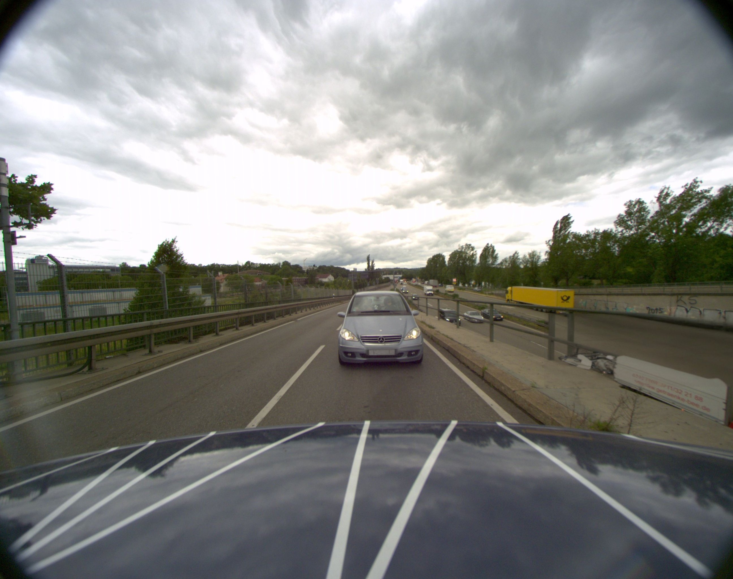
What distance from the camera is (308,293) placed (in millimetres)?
24680

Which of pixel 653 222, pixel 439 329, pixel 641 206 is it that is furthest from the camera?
pixel 641 206

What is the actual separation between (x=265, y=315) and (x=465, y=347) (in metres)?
9.80

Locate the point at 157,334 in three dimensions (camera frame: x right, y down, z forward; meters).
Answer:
(-5.15, 1.03, 6.29)

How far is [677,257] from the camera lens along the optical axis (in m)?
45.2

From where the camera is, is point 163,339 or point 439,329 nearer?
point 163,339

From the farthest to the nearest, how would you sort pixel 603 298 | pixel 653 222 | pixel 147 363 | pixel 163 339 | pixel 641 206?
pixel 641 206, pixel 653 222, pixel 603 298, pixel 163 339, pixel 147 363

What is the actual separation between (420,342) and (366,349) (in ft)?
3.69

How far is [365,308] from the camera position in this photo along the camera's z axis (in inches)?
266

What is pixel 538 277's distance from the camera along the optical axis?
79.8 m

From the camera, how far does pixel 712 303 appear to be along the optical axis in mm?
25947

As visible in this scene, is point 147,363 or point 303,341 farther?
point 303,341

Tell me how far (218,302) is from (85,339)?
197 inches

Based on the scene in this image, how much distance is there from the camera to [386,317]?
227 inches

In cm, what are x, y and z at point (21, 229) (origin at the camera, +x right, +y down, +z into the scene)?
(-537, -98, 399)

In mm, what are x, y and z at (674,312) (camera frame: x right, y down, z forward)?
(34892, 2256, 29268)

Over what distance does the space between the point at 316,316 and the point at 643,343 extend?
56.3ft

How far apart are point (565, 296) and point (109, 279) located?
47.7 metres

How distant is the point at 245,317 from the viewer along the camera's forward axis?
34.8 ft

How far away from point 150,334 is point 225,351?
1.96m

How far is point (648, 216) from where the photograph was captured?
4570 cm

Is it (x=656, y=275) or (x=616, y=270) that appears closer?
(x=656, y=275)

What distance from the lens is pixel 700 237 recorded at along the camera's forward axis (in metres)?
38.5
